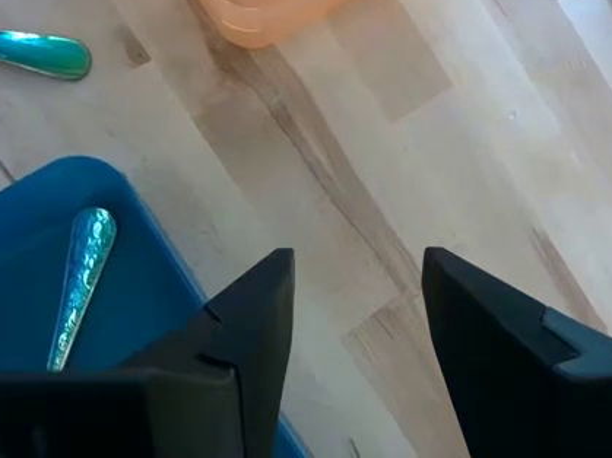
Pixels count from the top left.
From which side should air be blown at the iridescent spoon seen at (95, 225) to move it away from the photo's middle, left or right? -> right
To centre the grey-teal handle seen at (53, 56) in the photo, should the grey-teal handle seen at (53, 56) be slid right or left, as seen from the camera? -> right
